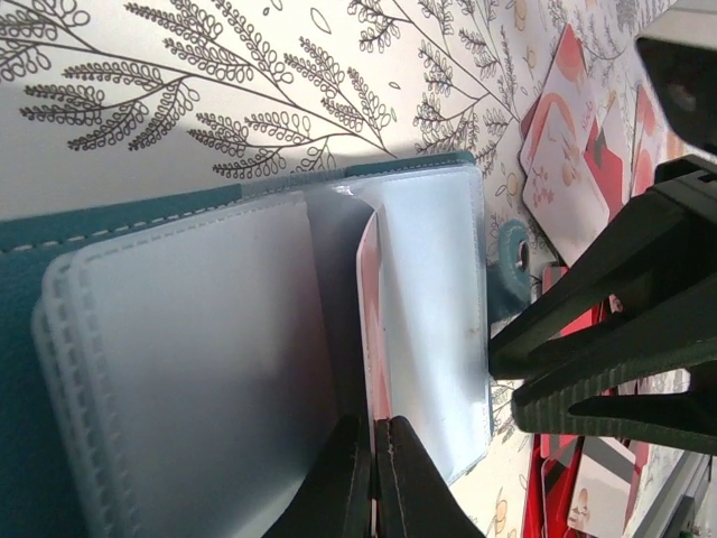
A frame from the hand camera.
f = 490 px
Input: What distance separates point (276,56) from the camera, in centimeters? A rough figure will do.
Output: 10 cm
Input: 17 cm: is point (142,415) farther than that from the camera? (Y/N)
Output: N
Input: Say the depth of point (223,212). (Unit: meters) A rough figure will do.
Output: 0.09 m
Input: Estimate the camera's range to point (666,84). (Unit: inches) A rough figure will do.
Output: 5 in
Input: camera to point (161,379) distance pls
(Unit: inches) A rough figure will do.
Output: 3 in
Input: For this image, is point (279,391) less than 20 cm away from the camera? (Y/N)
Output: Y
